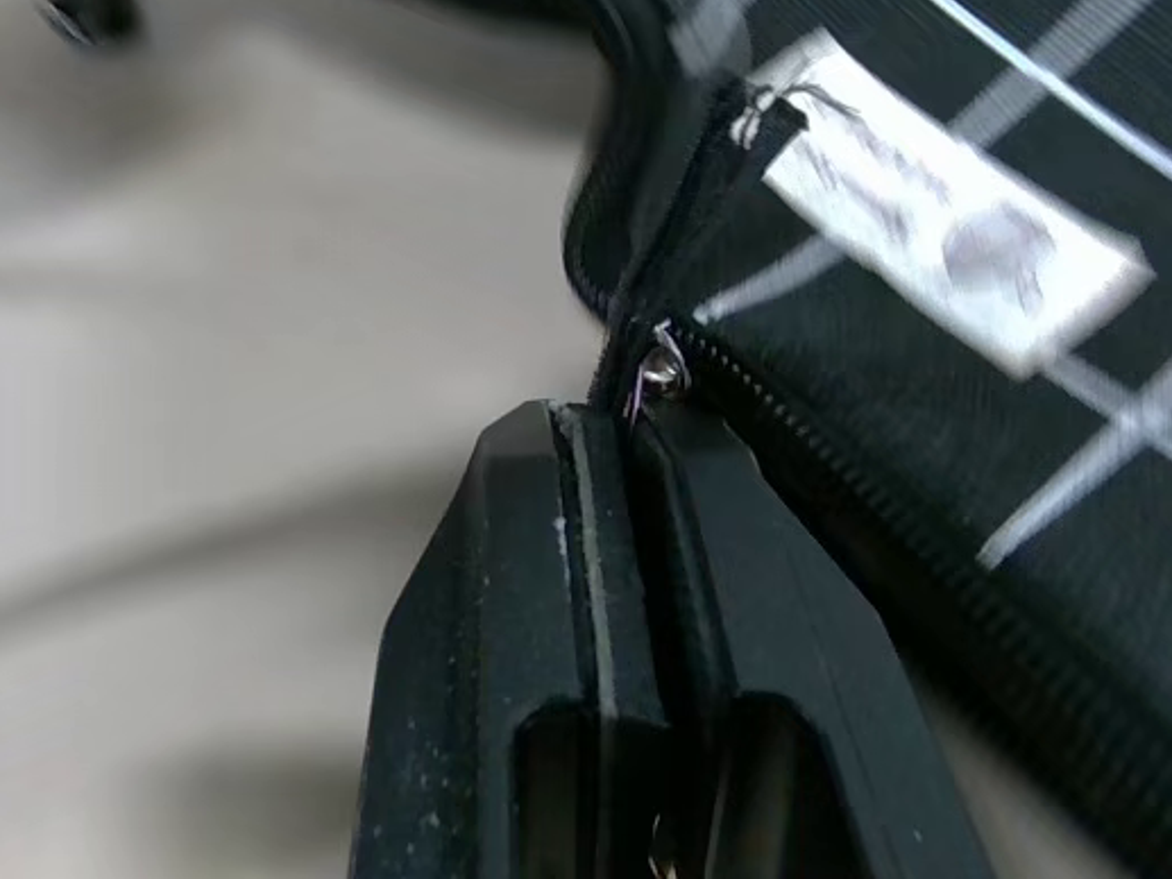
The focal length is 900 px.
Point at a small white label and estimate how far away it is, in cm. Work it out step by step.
Location: (1009, 268)
Edges: (807, 128), (1098, 325)
Size in pixels = √((1098 - 807)² + (325 - 128)²) = 351 px
True size ≈ 3.5 cm
Distance from the camera = focal length × true size / size in pixels = 900 × 3.5 / 351 = 9.0 cm
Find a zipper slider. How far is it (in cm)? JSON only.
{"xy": [663, 379], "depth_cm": 8.4}
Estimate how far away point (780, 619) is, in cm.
6.1
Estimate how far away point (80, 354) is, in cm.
12.5
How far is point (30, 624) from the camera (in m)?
0.107
